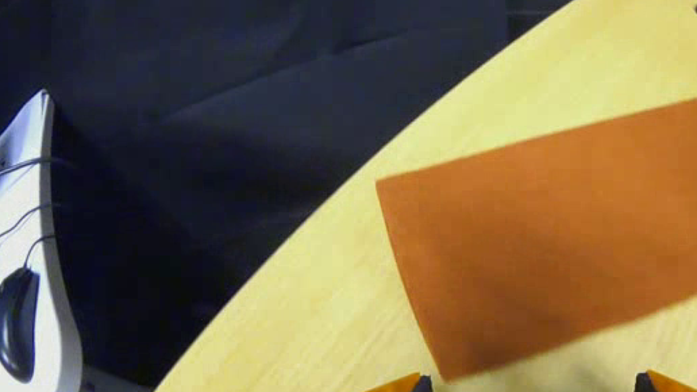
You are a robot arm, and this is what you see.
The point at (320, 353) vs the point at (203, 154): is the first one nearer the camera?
Yes.
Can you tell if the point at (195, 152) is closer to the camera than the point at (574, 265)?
No.
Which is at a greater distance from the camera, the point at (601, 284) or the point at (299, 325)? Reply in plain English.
Ranking the point at (601, 284) and the point at (299, 325) by depth, the farther comes out as the point at (299, 325).
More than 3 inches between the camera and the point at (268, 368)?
Yes.
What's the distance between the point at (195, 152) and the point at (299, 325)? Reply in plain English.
The actual distance between the point at (195, 152) and the point at (299, 325) is close to 20.4 inches.
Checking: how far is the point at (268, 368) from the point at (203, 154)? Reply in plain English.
A string stretched from the point at (268, 368) to the point at (203, 154) would measure 20.9 inches.
